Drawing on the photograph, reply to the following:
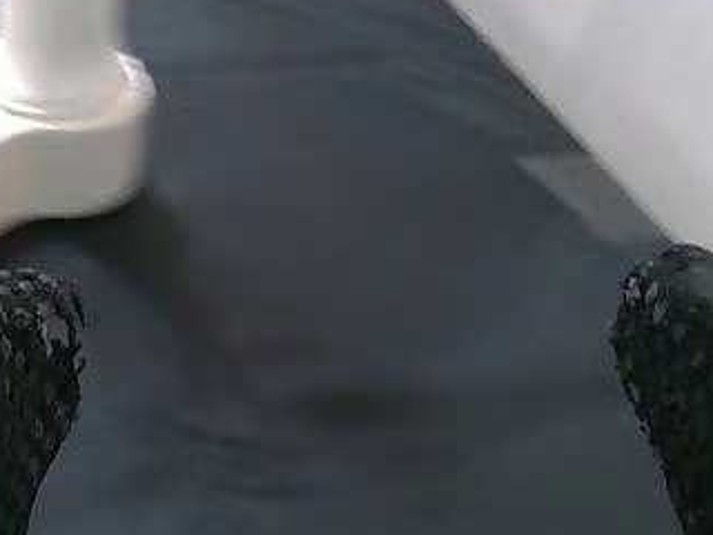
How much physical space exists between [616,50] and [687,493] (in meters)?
0.438

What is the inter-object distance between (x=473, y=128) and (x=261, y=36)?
0.121m

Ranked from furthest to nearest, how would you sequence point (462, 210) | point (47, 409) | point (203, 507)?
point (462, 210) > point (203, 507) > point (47, 409)

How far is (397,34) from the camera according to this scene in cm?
50.0

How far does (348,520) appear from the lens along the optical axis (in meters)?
0.246

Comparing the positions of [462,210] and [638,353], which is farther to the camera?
[462,210]

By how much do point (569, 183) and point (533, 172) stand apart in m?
0.016

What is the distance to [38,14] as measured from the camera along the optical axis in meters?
0.268

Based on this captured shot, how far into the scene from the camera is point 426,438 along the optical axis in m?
0.275

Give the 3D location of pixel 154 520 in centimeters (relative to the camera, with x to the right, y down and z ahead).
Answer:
(-5.3, 6.7, 23.2)

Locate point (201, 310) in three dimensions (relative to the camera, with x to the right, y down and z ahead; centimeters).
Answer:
(-5.2, 1.5, 29.7)

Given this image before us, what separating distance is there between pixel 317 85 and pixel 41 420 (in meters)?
0.365

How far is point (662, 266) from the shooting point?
9.7cm

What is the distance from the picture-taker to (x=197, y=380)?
0.897 feet

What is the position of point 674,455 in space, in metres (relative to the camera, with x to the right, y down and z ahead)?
(0.031, 0.019, 0.092)

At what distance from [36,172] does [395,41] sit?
248 mm

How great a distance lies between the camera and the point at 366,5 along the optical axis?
1.711ft

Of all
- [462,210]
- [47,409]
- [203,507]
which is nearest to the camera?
[47,409]

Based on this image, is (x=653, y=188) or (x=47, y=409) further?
(x=653, y=188)

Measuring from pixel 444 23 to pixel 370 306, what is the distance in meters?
0.262

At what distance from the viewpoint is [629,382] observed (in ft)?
0.335

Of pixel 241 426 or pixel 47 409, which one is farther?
pixel 241 426

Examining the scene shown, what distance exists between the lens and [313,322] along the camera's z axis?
0.305 meters
